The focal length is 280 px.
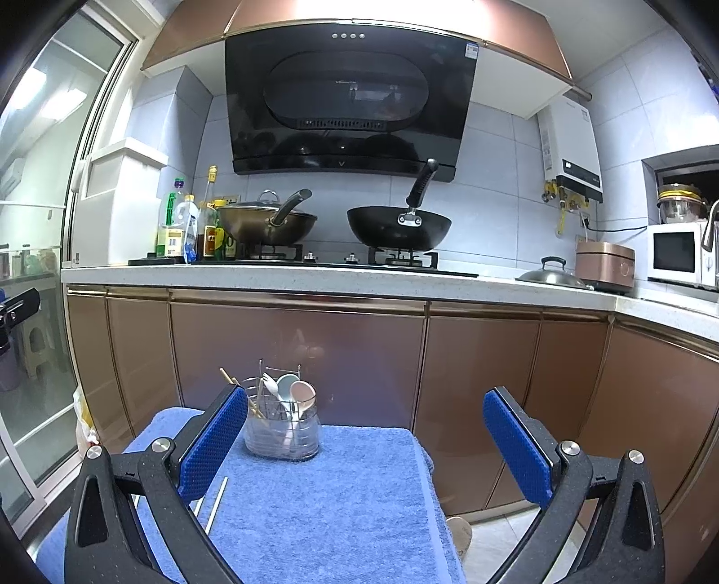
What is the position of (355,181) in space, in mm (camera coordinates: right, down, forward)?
(-41, -502, 1034)

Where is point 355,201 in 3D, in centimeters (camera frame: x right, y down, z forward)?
(-4.0, -41.6, 104.8)

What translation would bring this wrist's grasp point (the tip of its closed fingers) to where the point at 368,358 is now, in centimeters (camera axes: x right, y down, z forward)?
(0.5, 6.9, 42.5)

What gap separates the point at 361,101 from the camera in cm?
67.7

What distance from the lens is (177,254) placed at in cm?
70.4

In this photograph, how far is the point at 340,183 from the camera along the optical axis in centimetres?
103.3

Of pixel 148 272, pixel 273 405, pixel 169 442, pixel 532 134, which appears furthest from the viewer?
pixel 532 134

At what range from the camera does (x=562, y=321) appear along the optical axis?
563 mm

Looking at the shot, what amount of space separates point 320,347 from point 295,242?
40.8cm

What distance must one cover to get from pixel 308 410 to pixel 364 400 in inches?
6.01

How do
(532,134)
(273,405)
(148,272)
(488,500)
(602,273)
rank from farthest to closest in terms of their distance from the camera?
(532,134), (602,273), (488,500), (148,272), (273,405)

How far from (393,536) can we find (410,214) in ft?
2.215

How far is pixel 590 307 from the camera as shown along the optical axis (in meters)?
0.555

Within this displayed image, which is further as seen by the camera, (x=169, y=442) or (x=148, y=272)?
(x=148, y=272)

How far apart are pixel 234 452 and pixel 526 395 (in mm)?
680

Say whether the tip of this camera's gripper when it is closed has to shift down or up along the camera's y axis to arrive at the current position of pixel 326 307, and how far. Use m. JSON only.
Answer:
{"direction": "up", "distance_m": 0.033}

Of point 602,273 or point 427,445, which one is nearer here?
point 427,445

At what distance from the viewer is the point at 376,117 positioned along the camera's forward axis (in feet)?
2.288

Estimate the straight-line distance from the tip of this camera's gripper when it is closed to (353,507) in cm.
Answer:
34.9

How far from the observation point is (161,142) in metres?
0.677

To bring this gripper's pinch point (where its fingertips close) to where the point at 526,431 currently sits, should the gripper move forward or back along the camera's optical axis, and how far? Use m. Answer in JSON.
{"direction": "back", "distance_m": 0.053}

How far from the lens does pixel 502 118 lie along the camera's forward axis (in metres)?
0.993

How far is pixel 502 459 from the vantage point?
24.42 inches

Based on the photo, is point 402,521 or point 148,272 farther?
point 148,272

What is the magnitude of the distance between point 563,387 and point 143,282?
3.642 feet

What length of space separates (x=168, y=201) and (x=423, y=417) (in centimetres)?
94.4

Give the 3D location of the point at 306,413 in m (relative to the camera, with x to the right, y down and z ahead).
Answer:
(-0.103, 0.189, 0.454)
